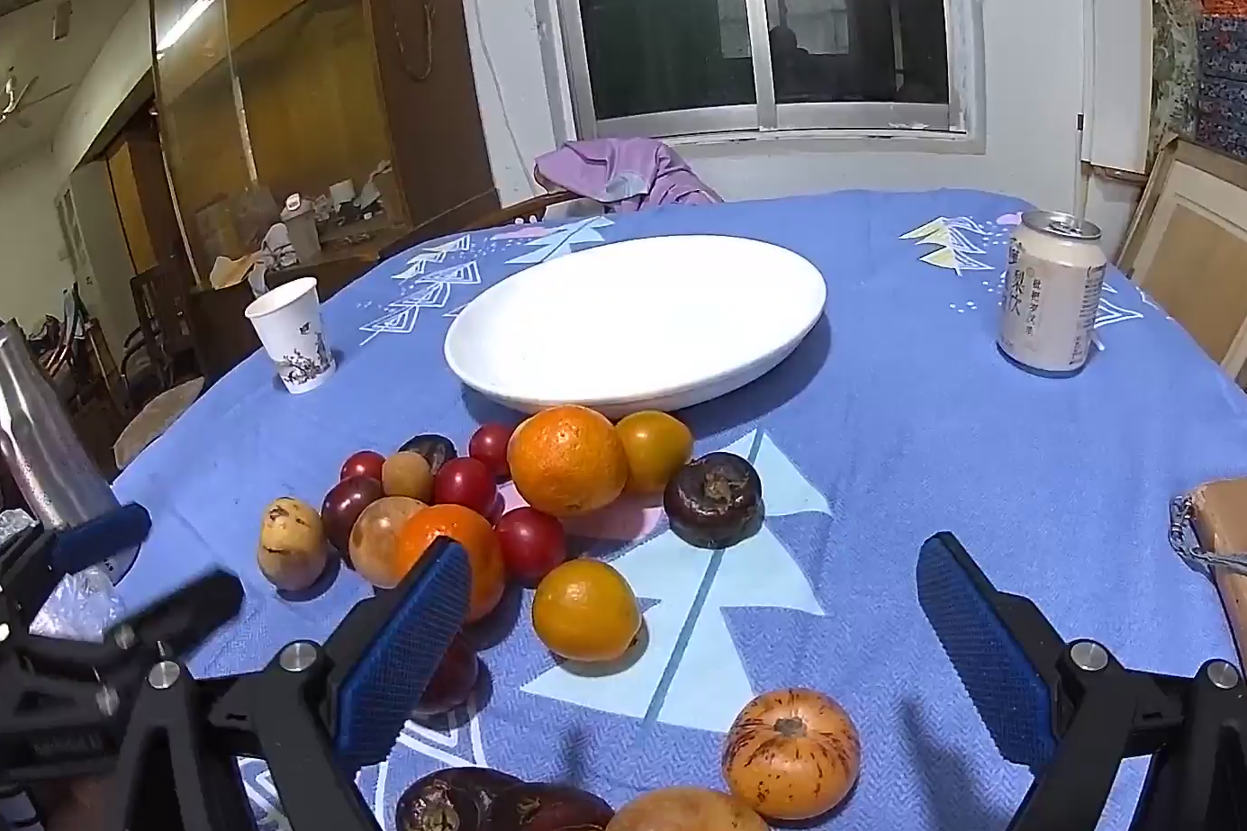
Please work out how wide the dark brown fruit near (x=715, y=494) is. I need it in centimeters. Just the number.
4.1

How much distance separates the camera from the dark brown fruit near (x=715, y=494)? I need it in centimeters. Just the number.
22.5

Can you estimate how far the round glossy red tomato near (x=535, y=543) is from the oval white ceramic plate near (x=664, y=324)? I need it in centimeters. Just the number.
21.9

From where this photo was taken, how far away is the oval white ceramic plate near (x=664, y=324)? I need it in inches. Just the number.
15.6

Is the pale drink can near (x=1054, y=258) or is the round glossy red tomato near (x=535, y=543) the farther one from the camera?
pale drink can

